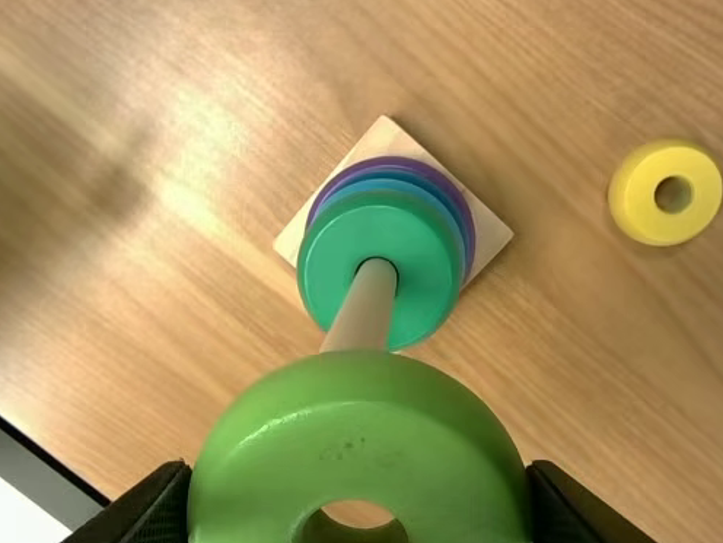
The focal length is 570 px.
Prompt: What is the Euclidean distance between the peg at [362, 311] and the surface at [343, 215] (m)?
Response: 0.050 m

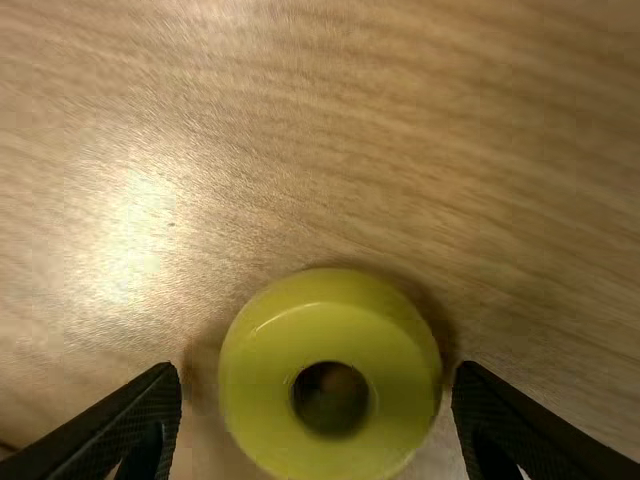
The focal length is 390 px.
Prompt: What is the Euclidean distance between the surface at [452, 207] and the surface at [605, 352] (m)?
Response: 0.053 m

